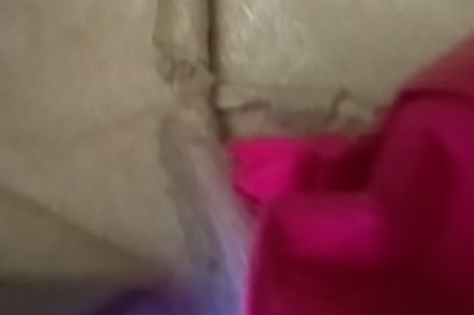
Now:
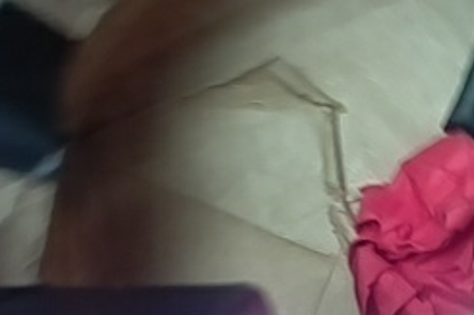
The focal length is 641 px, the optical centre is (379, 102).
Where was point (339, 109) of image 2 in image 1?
out of view
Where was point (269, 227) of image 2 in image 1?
out of view
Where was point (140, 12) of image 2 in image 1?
out of view
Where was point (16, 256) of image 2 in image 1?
out of view
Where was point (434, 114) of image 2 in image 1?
out of view
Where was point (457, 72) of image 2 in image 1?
out of view
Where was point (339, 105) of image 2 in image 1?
out of view
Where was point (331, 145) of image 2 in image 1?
out of view
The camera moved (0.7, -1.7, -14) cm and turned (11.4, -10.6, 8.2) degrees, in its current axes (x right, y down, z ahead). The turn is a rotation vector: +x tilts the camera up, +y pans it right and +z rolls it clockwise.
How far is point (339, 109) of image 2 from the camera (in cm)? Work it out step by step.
Match in image 1: out of view, so can't triangulate
Depth by eye ~ 21.5 cm
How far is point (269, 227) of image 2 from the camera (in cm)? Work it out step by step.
Match in image 1: out of view, so can't triangulate
Depth by eye ~ 21.1 cm
